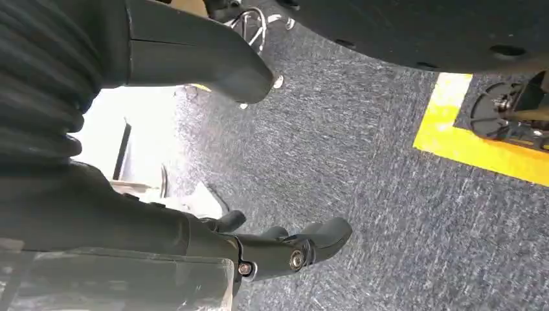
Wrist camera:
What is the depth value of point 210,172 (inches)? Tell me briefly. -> Close to 47.1 inches.
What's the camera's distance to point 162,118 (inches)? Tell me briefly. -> 67.1 inches.
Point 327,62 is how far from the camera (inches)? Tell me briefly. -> I'd estimate 31.2 inches.
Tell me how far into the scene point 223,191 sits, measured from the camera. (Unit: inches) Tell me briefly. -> I'd say 43.4 inches.
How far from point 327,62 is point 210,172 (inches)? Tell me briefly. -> Around 26.6 inches.
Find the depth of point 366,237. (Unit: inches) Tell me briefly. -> 25.0 inches.
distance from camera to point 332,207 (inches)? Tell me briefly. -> It's about 28.3 inches away.
